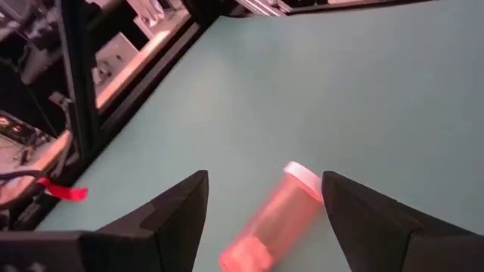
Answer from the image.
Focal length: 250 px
(1) Say the move that gets the fingers lined up with the pink medicine bottle at (284,219). Reply in plain English.
Solution: Needs 0.4 inches right and 1.1 inches down to point at the pink medicine bottle at (284,219).
(2) how far left right up down to get on the red tag at (69,193)
Reply in plain English.
Solution: Shift 7.6 inches left and 3.4 inches down.
